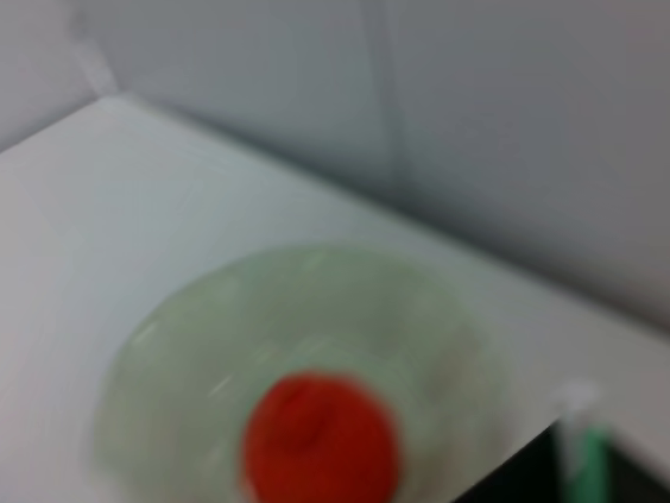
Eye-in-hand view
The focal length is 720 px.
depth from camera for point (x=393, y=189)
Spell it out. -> Fifty-six centimetres.
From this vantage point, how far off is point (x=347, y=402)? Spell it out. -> Thirty-four centimetres.
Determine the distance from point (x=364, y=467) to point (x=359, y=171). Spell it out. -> Thirty centimetres.
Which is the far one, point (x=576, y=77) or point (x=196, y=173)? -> Point (x=196, y=173).
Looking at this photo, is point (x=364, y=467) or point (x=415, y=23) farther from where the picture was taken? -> Point (x=415, y=23).
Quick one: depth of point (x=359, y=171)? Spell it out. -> Fifty-eight centimetres.
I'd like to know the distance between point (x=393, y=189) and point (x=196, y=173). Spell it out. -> Eighteen centimetres.
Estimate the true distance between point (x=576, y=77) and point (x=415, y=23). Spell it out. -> Eleven centimetres.
